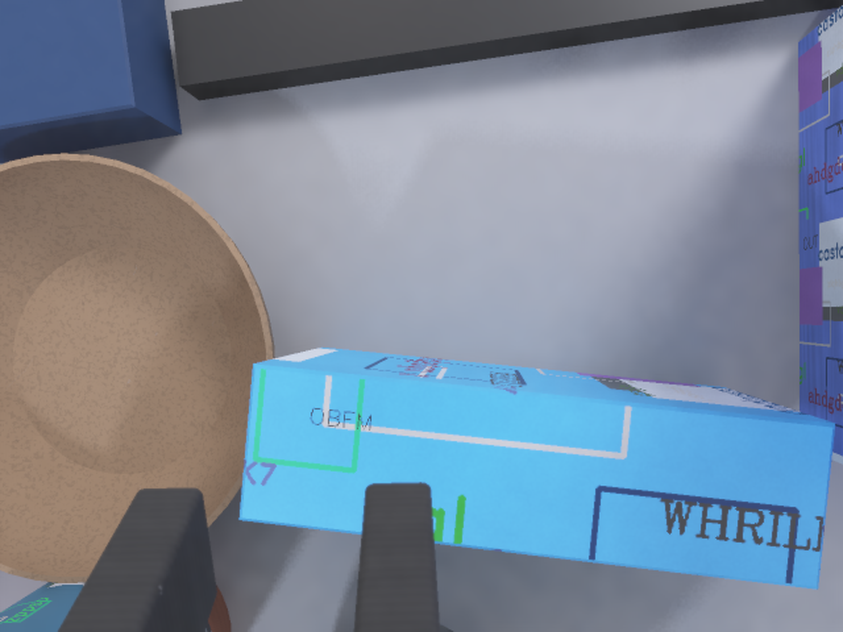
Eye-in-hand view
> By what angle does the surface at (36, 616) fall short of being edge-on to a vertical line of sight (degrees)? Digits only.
0
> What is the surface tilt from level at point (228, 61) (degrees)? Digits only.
0
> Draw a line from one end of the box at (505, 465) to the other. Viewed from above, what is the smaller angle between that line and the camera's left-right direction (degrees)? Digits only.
5
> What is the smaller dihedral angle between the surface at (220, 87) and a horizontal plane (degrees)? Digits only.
90
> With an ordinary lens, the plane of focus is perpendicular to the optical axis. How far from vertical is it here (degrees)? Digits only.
85
